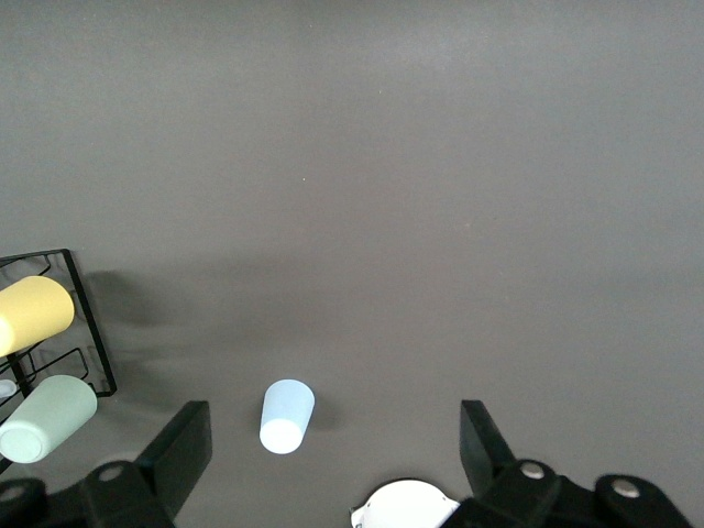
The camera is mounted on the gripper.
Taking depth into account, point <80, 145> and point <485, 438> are fifty-nine centimetres apart.
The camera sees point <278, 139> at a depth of fifty-three centimetres.
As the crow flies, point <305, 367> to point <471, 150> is thirty-eight centimetres.
